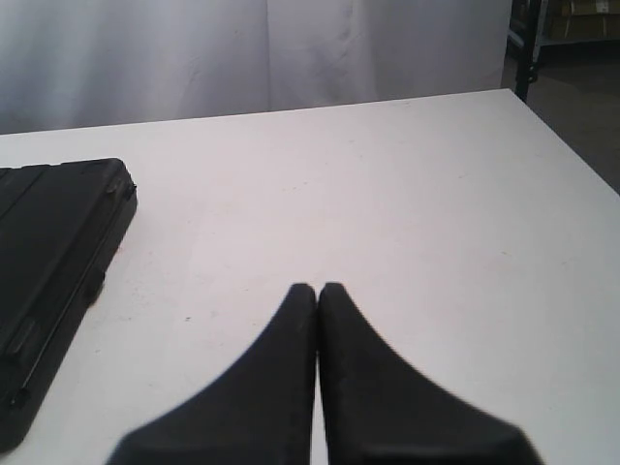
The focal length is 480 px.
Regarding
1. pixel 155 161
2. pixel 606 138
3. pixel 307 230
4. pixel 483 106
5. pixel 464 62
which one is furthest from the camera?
pixel 606 138

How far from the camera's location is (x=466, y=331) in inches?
13.30

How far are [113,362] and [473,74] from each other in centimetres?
63.3

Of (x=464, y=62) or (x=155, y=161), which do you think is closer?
(x=155, y=161)

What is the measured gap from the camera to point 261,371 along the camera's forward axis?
76 millimetres

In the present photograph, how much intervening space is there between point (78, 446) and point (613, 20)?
3.399m

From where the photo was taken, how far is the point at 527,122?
1.928ft

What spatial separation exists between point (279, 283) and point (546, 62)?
3.040m

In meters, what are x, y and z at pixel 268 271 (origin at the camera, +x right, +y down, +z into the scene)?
(-0.034, 0.049, 0.400)

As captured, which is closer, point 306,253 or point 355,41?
point 306,253

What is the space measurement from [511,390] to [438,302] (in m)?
0.080

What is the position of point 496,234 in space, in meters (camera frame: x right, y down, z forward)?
(0.164, 0.019, 0.420)

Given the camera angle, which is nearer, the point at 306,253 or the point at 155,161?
the point at 306,253

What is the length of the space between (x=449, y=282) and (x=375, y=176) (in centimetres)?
16.6

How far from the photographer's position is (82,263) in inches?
14.37

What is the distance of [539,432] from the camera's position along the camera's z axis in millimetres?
277

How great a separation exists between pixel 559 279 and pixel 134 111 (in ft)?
2.021

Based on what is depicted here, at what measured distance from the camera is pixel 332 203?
0.474m

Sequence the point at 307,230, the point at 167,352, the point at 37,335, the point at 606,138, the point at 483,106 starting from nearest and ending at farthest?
1. the point at 37,335
2. the point at 167,352
3. the point at 307,230
4. the point at 483,106
5. the point at 606,138

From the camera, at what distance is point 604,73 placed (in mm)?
2695

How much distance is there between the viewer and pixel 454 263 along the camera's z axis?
394 millimetres

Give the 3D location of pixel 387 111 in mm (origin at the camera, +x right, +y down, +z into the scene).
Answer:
(104, -135, 638)

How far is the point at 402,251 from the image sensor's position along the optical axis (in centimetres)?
41.0
